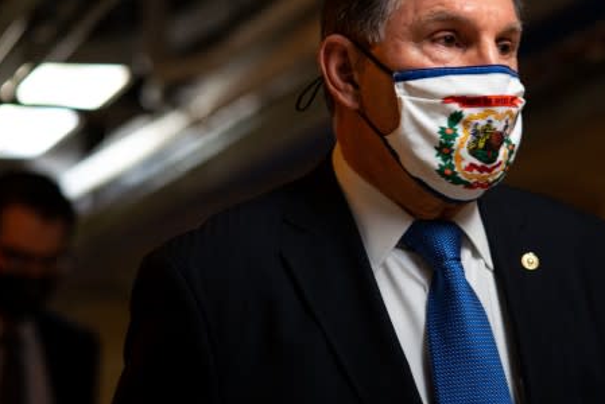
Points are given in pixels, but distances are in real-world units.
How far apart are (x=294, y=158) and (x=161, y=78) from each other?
532 millimetres

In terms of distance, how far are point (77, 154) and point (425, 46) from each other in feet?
17.0

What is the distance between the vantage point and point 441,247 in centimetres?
160

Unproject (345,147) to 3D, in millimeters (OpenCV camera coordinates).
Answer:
(51, -65, 1676)

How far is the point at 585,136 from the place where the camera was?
15.9ft

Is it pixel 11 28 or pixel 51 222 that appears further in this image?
pixel 11 28

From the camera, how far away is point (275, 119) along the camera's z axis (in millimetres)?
4500

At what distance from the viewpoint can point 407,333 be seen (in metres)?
1.56

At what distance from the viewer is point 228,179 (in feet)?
17.3

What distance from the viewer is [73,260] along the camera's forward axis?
7.19 metres

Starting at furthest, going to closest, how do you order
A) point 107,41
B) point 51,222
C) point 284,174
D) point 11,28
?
point 107,41 → point 284,174 → point 11,28 → point 51,222

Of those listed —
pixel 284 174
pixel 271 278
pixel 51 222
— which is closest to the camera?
pixel 271 278

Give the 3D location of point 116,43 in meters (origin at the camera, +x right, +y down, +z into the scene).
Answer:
(-0.79, -0.67, 5.96)

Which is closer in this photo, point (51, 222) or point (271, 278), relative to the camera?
point (271, 278)

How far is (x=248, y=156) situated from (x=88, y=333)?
1704mm

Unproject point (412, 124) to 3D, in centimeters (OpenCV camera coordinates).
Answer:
(12, -9, 157)

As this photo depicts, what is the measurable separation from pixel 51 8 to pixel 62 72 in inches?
22.2

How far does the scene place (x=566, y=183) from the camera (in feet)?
16.2

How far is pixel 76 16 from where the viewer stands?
14.8ft

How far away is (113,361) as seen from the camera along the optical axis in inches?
327

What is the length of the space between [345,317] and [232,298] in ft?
0.41

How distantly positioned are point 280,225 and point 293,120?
112 inches

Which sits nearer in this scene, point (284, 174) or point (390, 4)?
point (390, 4)
